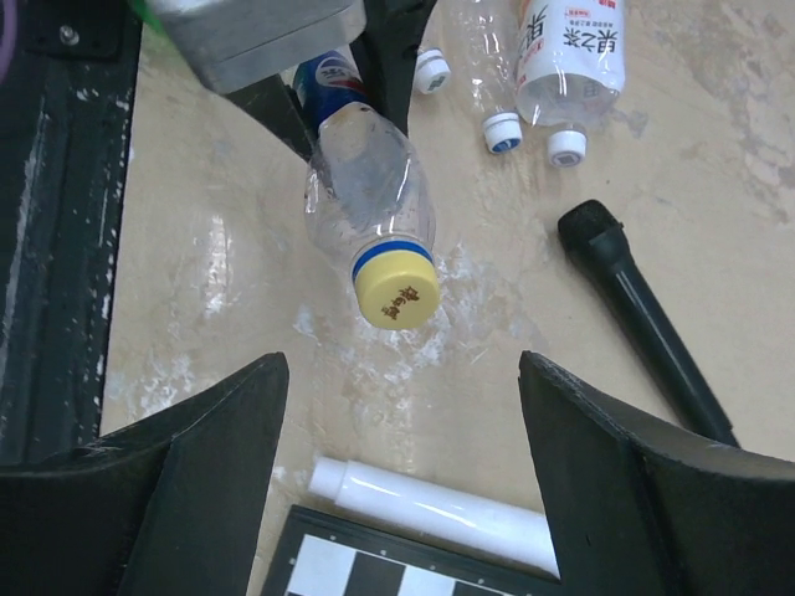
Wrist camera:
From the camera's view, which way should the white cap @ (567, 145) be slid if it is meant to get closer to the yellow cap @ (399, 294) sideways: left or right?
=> left
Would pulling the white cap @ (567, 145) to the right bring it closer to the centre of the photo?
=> no
